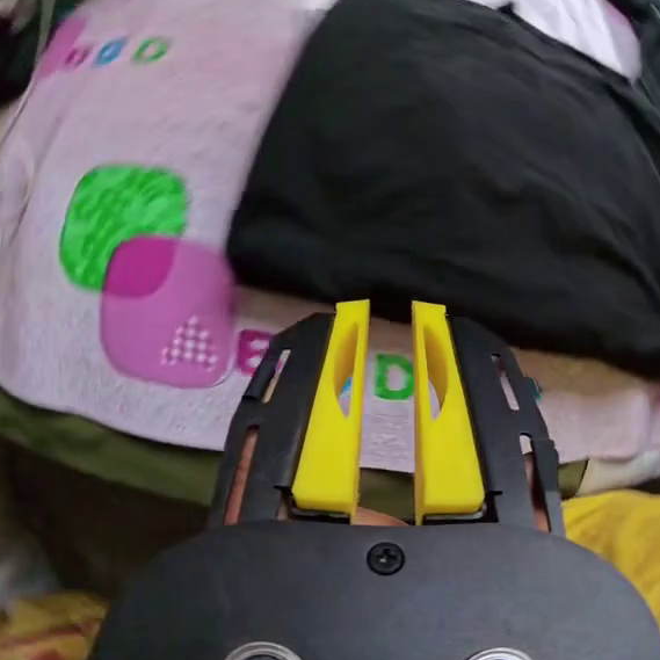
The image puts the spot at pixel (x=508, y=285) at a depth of 24.5 cm.
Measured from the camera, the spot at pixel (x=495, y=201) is 24.1 cm away.
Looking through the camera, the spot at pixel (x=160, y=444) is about 26.0 cm away.
